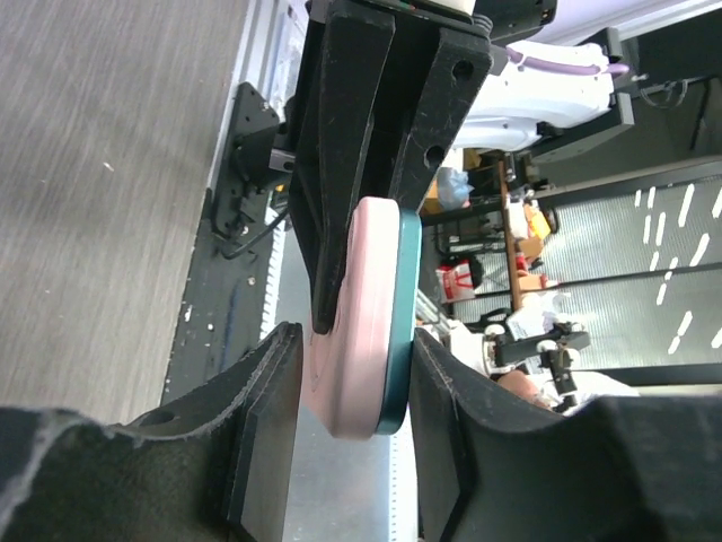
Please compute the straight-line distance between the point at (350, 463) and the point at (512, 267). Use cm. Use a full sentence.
Measured point to point, the point at (350, 463) and the point at (512, 267) are 236.9 cm apart.
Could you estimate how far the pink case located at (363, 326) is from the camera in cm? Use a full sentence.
The depth of the pink case located at (363, 326) is 12.4 cm.
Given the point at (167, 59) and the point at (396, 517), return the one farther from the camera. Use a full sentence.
Between the point at (396, 517) and the point at (167, 59), the one that lies farther from the camera is the point at (396, 517).
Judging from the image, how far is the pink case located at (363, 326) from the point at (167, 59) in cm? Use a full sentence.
The vector from the pink case located at (363, 326) to the point at (167, 59) has a length of 41.4 cm.
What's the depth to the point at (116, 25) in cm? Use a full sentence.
Seen from the camera, the point at (116, 25) lies at a depth of 37.3 cm.
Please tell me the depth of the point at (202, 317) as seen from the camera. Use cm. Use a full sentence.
In this image, the depth of the point at (202, 317) is roughly 41.1 cm.
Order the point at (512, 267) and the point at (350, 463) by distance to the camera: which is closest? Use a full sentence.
From the camera's viewpoint, the closer of the point at (512, 267) and the point at (350, 463) is the point at (350, 463).
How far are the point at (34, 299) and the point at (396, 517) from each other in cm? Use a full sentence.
A string stretched from the point at (34, 299) to the point at (396, 517) would measure 62.2 cm.
